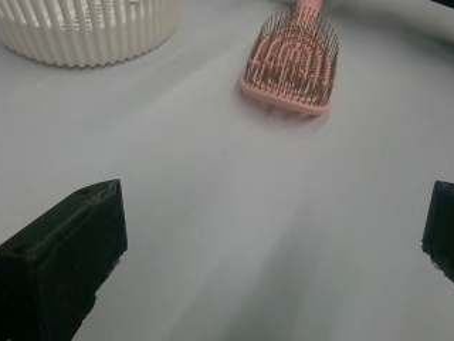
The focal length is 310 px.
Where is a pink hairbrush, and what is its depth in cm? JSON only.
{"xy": [287, 78], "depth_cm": 24.6}
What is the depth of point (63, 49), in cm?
21.0
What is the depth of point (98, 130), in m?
0.195
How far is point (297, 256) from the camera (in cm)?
16.4
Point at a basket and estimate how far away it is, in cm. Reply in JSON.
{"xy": [64, 31], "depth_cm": 20.0}
